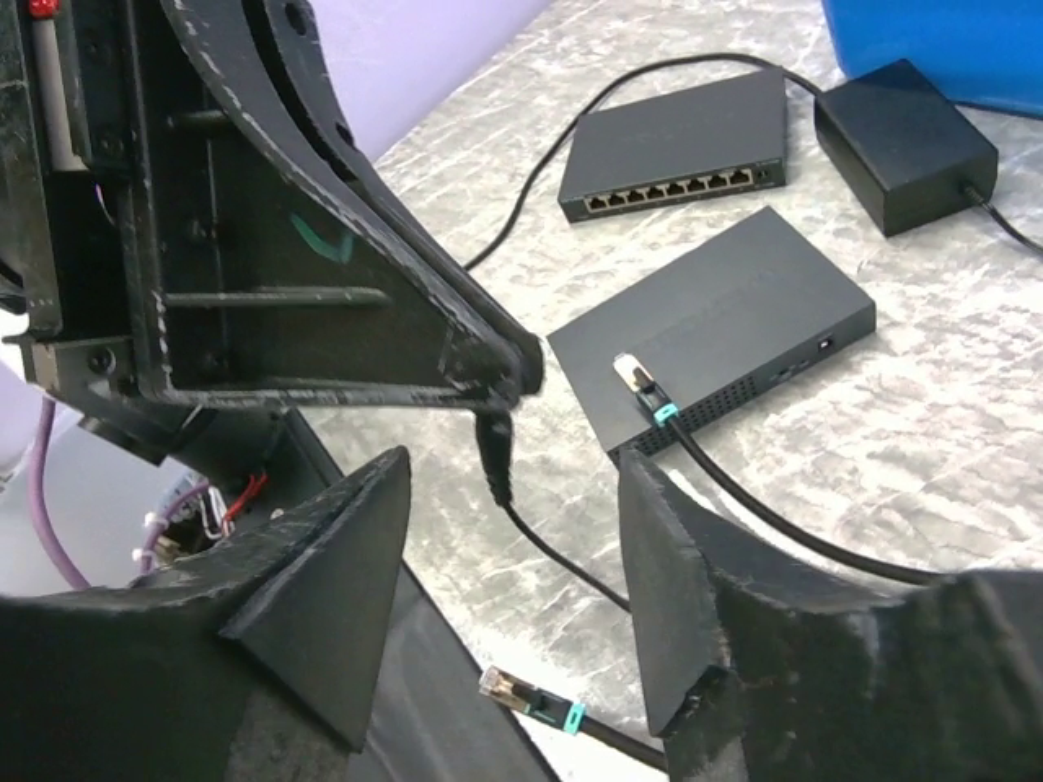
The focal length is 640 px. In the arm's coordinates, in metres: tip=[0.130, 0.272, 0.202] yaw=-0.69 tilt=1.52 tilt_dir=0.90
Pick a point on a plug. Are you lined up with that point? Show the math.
Plug: at (903, 147)
Spot straight below the gripper: (511, 466)
Offset right in the image ≈ 0.158 m
Offset up in the image ≈ 0.247 m
Image right, in the arm's axes = (cos(yaw), sin(yaw)) = (cos(-0.69), sin(-0.69)) = (0.771, -0.637)
Image up, in the arm's axes = (-sin(yaw), cos(yaw)) = (0.637, 0.771)
Move = offset right × image right + offset up × image up = 0.158 × (0.771, -0.637) + 0.247 × (0.637, 0.771) = (0.279, 0.090) m
New position = tip + move = (0.130, 0.272) + (0.279, 0.090) = (0.409, 0.362) m
Length of the move = √(0.279² + 0.090²) = 0.293 m
Lined up (within 0.02 m)? 0.293 ≥ 0.02, so no
